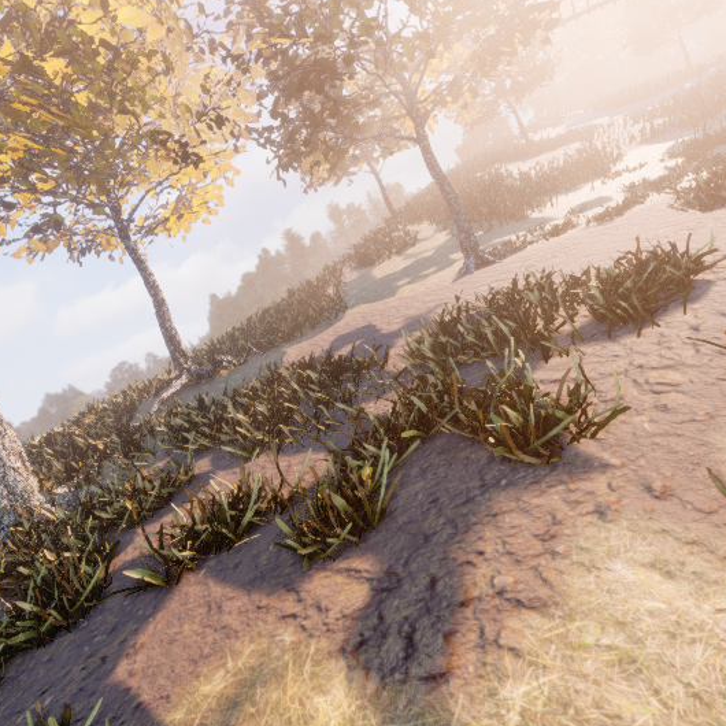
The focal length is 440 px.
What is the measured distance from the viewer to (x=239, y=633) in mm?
5517

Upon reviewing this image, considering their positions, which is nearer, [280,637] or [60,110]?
[280,637]

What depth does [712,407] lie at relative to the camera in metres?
6.28

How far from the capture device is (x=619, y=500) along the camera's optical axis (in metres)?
5.29

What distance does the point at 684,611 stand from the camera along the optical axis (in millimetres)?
3959

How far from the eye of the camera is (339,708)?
4.12 meters

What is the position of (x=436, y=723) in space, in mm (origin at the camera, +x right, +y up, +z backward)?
(601, -3002, -3721)

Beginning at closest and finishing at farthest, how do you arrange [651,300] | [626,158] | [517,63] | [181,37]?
[651,300] → [181,37] → [626,158] → [517,63]

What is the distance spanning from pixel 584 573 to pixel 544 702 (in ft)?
4.47

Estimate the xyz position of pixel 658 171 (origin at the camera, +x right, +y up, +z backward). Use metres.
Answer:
(14.75, 9.60, -22.61)

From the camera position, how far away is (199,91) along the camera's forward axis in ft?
66.0

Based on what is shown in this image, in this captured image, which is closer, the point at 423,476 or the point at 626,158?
the point at 423,476

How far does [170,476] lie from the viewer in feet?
35.6

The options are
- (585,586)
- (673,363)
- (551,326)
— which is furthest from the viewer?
(551,326)

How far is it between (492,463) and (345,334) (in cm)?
1291

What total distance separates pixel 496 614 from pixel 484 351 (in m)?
6.72

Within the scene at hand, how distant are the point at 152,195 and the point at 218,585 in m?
25.6

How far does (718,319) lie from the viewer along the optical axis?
27.0 ft

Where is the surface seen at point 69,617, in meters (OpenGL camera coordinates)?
(-4.87, -4.20, -7.07)

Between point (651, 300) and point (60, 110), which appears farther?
point (60, 110)

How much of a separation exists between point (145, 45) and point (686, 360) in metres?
20.4

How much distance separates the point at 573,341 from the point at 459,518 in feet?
15.8

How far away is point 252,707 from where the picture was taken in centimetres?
448
